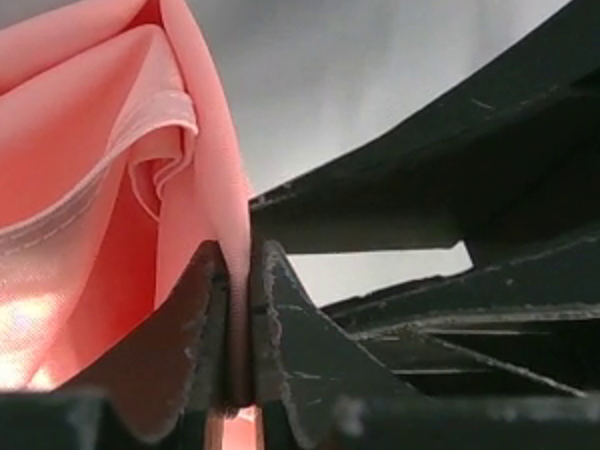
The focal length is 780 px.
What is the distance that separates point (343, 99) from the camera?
0.24m

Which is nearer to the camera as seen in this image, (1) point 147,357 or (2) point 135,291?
(1) point 147,357

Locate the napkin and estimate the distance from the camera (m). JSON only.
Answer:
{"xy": [1, 199], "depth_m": 0.134}

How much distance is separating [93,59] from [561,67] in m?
0.10

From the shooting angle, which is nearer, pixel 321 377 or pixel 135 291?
pixel 321 377

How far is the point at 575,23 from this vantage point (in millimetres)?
171

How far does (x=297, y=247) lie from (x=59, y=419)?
0.15 meters

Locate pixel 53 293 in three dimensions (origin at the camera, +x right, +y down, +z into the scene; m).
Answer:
(-0.046, 0.013, 0.143)

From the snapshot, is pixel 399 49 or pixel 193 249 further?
pixel 399 49

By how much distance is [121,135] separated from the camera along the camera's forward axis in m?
0.13

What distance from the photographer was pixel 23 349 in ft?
0.51

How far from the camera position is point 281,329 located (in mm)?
101

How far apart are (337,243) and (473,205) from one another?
3.5 cm

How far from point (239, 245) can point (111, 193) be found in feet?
0.08

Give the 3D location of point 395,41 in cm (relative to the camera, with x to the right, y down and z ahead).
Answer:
(3.0, -5.9, 25.0)

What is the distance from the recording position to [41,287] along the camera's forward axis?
14.0 cm

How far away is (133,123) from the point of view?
0.438ft

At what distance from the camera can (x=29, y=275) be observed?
136 mm
